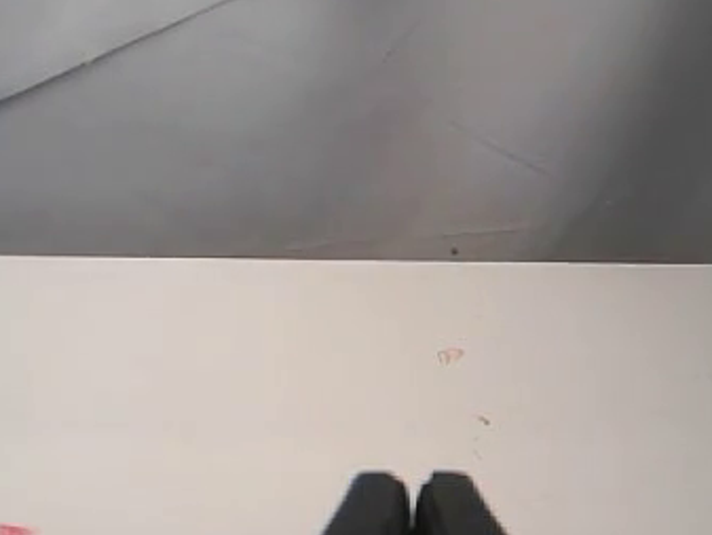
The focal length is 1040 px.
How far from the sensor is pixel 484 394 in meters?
0.563

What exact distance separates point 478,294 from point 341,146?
36.0 cm

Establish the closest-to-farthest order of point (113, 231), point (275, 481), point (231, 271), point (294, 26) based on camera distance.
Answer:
point (275, 481)
point (231, 271)
point (294, 26)
point (113, 231)

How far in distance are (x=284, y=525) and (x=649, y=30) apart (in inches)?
26.24

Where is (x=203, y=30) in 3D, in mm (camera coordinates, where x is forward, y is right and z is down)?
(949, -135, -211)

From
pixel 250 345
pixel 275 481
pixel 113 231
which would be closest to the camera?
pixel 275 481

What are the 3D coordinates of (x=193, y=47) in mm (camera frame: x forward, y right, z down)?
(954, -146, -197)

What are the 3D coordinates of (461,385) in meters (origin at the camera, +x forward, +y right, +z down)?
(0.570, 0.058, 0.065)

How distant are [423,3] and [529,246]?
0.856 feet

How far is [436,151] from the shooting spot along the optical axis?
0.998m

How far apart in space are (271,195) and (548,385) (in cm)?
49.9

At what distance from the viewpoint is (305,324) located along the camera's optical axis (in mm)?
635

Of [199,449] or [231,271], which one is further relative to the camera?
[231,271]

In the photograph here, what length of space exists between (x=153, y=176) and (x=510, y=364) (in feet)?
1.694

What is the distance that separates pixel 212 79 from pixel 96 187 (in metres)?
0.154

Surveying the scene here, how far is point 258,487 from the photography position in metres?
0.487

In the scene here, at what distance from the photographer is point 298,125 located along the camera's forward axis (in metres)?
0.986

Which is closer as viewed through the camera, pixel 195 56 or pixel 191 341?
pixel 191 341

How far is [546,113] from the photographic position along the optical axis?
3.231 ft

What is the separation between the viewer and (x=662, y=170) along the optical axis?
1.008 meters

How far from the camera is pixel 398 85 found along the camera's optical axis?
973 millimetres

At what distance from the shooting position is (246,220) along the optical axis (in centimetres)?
102.2

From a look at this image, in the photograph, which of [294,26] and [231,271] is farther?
[294,26]
